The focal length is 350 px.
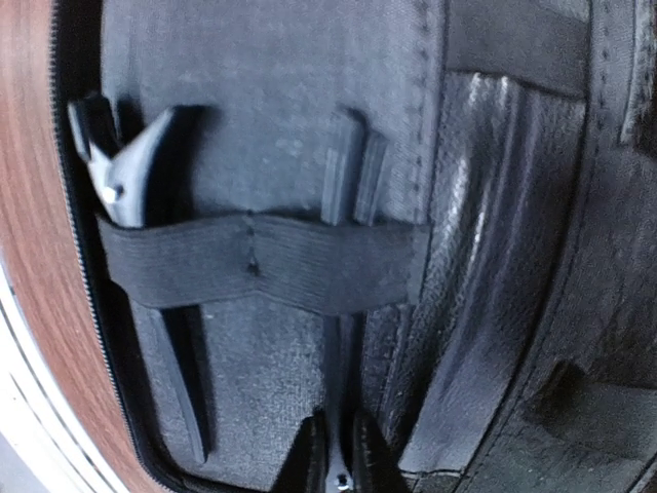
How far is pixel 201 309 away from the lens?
8.1cm

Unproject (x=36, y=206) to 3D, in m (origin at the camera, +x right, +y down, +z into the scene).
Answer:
(-0.096, -0.012, 0.084)

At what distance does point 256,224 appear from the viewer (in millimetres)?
71

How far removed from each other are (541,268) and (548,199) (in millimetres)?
15

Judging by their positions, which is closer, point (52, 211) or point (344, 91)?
point (344, 91)

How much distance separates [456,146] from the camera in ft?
0.211

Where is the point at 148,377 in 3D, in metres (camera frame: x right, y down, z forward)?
(-0.059, 0.042, 0.094)

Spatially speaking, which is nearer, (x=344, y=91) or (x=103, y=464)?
(x=344, y=91)

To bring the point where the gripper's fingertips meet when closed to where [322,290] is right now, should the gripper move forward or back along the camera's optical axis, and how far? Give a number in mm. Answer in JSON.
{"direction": "back", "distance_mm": 22}

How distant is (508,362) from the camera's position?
7.7 cm

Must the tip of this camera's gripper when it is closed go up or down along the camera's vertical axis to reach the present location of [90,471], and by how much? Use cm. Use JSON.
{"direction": "down", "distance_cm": 8.7}

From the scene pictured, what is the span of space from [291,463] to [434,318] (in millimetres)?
47

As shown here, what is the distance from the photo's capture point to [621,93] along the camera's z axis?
0.048 metres

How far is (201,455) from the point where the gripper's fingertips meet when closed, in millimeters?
50

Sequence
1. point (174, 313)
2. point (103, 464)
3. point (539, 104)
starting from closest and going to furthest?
1. point (539, 104)
2. point (174, 313)
3. point (103, 464)

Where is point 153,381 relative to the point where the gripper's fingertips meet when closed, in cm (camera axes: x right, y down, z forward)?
(-5.9, -1.1, 0.3)

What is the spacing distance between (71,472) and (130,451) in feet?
0.340

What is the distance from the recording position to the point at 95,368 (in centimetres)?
10.6

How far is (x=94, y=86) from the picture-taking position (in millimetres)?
63

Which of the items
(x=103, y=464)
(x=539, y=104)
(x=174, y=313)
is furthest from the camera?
(x=103, y=464)

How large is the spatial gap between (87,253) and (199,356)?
0.040m

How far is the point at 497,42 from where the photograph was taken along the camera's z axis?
0.054m

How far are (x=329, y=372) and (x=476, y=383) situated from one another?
0.128 feet

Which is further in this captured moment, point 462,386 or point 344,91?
point 462,386

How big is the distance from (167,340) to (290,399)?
0.037 metres

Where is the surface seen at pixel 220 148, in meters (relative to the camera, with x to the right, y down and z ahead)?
(-0.024, -0.020, 0.068)

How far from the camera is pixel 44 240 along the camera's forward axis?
8.8 centimetres
